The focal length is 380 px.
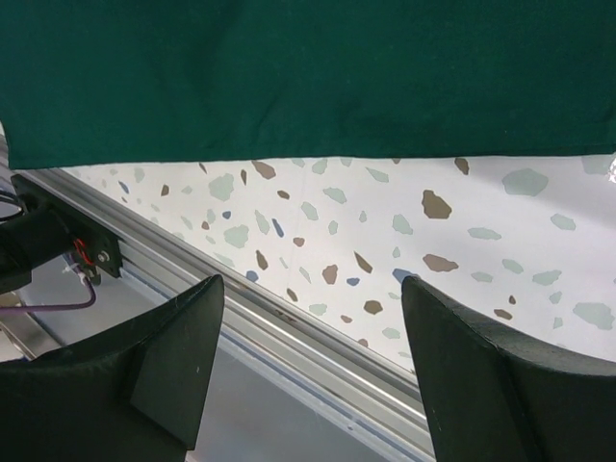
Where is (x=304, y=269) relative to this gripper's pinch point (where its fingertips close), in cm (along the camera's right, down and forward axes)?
(-0.7, 0.8, 14.9)

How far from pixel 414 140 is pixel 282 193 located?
0.351 ft

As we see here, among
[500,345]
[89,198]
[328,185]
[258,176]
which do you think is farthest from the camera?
[89,198]

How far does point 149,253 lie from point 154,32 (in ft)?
0.788

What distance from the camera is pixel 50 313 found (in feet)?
2.494

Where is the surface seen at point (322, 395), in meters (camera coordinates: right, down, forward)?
(0.007, 0.155, 0.371)

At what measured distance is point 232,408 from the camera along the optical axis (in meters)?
0.500

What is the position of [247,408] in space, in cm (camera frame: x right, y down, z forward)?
(-8.5, 21.6, 47.3)

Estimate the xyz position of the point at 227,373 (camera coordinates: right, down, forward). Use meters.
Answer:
(-0.106, 0.166, 0.456)

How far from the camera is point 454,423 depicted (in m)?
0.092

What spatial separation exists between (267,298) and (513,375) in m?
0.293

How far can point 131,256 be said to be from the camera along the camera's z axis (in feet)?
1.458

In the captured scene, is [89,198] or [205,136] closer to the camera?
[205,136]

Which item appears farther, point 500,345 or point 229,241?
point 229,241

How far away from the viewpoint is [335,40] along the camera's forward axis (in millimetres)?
194

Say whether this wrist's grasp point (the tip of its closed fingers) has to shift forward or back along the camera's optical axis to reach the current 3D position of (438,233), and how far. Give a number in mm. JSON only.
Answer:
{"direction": "forward", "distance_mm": 73}

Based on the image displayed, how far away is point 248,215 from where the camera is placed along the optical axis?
30.1 centimetres

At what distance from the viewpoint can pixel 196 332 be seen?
0.113 m

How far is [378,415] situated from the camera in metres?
0.343

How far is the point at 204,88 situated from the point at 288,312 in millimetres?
193

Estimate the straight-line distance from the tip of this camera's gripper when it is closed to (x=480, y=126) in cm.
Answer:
11.0

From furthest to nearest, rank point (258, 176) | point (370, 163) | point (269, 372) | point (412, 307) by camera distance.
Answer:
point (269, 372) → point (258, 176) → point (370, 163) → point (412, 307)

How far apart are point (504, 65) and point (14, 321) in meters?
1.039

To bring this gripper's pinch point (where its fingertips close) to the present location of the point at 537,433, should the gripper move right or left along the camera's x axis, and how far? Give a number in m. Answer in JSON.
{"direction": "right", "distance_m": 0.038}

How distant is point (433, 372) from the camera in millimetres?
109

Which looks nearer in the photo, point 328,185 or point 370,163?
point 370,163

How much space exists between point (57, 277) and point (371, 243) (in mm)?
601
